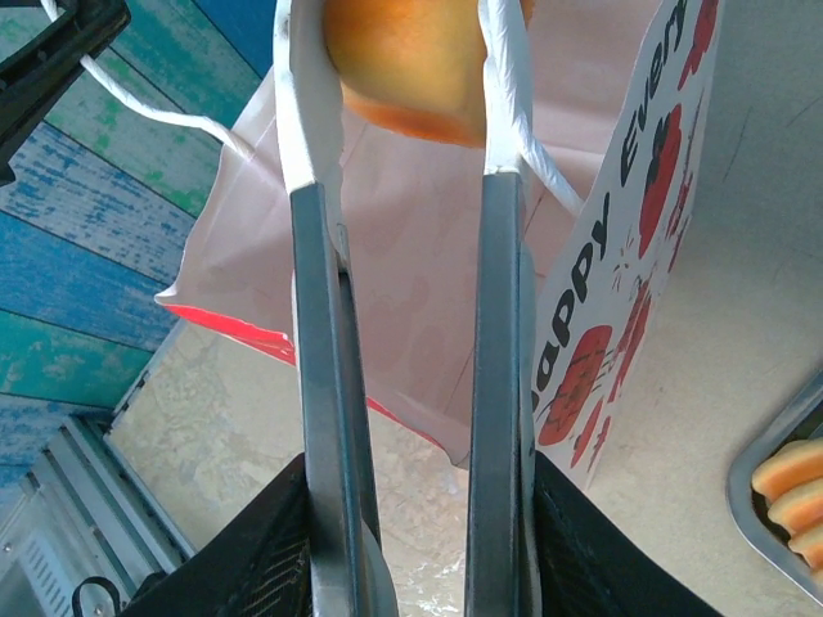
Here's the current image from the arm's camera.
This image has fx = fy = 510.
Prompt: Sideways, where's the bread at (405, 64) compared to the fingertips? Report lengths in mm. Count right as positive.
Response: -4

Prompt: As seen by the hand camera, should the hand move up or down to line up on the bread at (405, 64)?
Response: up

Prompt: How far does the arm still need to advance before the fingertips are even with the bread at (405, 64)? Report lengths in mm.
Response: 62

